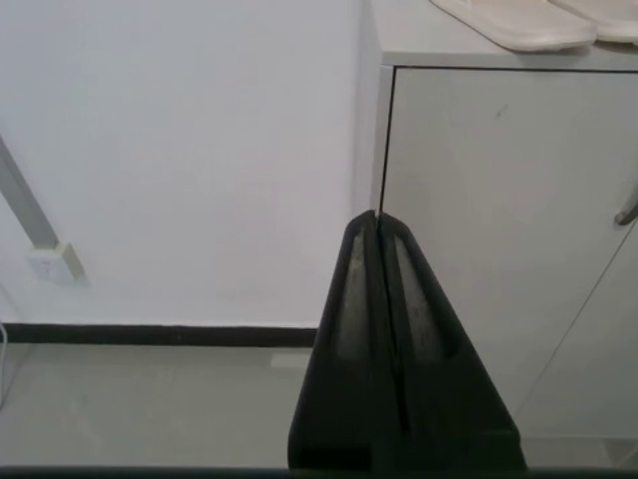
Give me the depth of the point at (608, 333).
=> about 20.5 inches
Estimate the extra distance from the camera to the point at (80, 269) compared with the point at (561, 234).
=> about 17.3 inches
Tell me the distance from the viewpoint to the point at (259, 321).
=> about 37.5 inches
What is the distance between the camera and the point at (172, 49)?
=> about 23.5 inches
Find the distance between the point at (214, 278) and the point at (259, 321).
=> about 6.1 inches
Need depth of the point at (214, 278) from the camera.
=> about 34.2 inches
